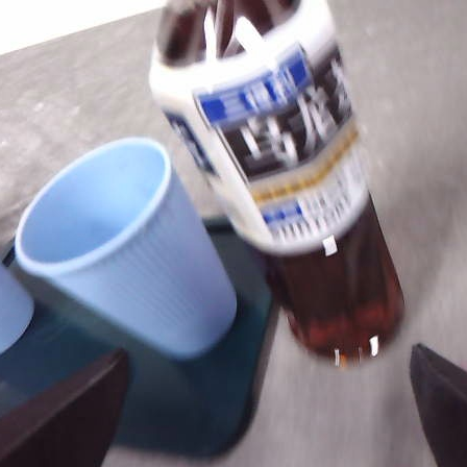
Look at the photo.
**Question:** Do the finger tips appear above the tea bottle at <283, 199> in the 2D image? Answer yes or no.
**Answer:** no

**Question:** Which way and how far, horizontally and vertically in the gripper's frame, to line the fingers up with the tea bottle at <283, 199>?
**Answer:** right 0.1 in, up 1.3 in

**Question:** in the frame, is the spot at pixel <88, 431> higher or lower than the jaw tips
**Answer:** lower

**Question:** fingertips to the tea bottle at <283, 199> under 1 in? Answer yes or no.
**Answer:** no

